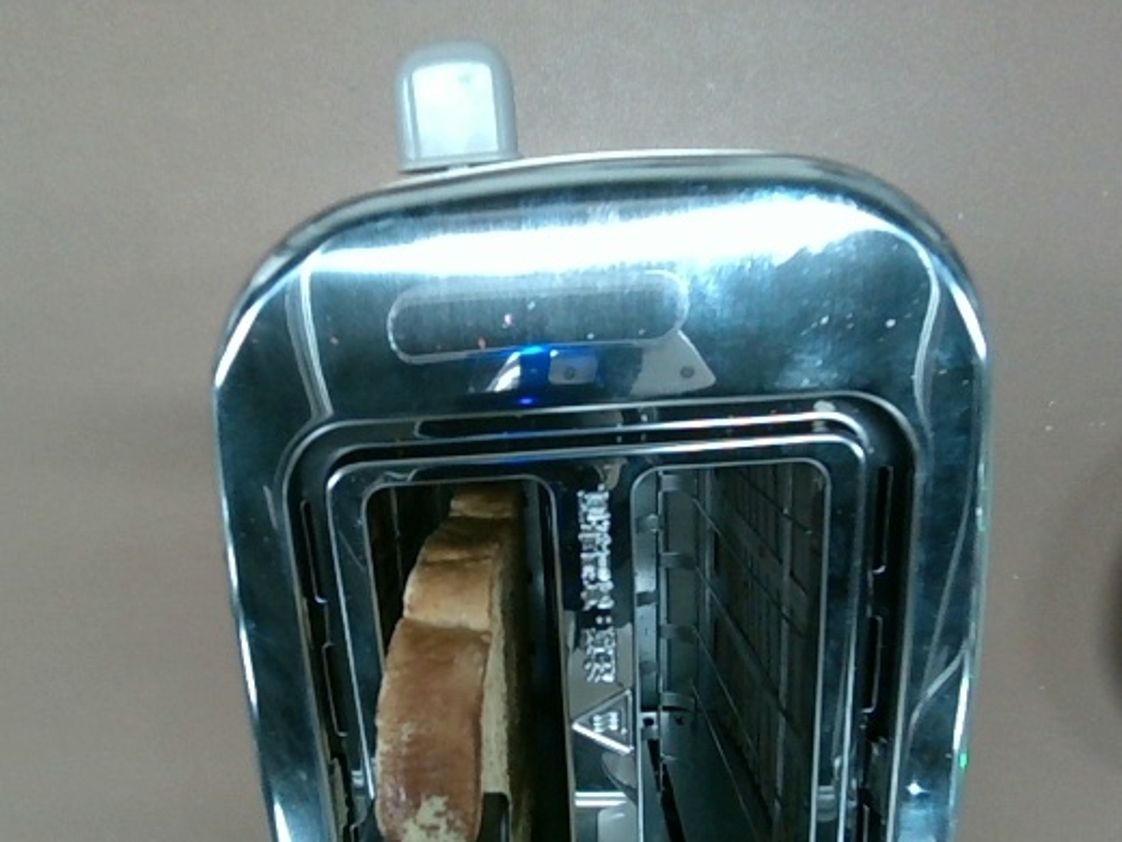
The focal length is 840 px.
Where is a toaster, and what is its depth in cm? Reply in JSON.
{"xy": [715, 355], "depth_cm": 14.8}
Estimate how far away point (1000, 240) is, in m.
0.310
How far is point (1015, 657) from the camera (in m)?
0.360
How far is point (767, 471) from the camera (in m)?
0.191
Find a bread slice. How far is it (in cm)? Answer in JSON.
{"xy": [452, 672], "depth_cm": 14.5}
